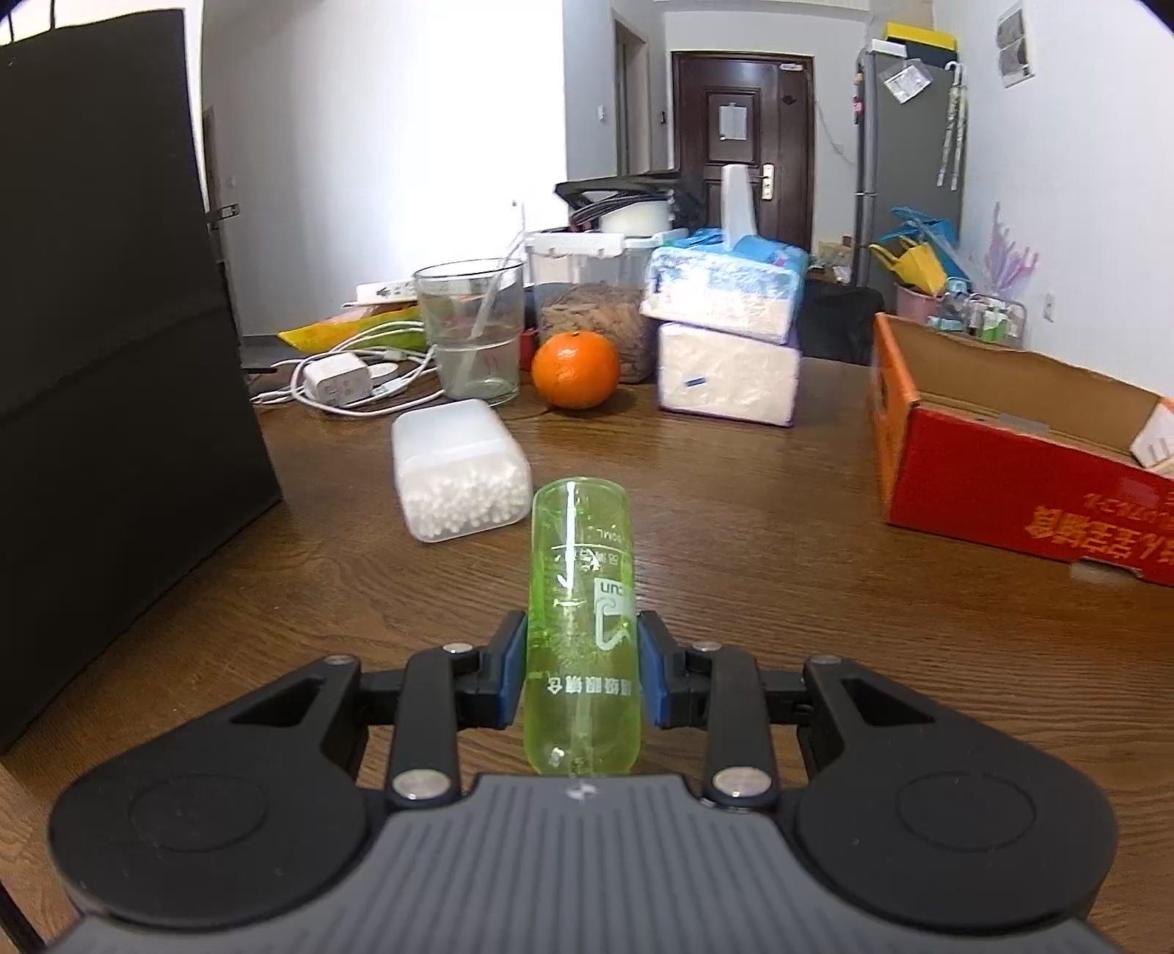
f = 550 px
Estimate the distance from the camera to the white container near (462, 475). I need it in cm. A rough figure will do. Use a full sentence.

The camera's distance to the white container near (462, 475) comes out to 26 centimeters.

Estimate the distance from the camera to the red cardboard box. I need it in cm. A rough figure will do. Use a full sentence.

The camera's distance to the red cardboard box comes out to 22 centimeters.

Compute the norm of the vector from the red cardboard box near (996, 445) to the white container near (462, 475). I need it in cm. A rough figure will do. Reply in plain English.

Straight-line distance, the red cardboard box near (996, 445) to the white container near (462, 475): 27 centimeters.

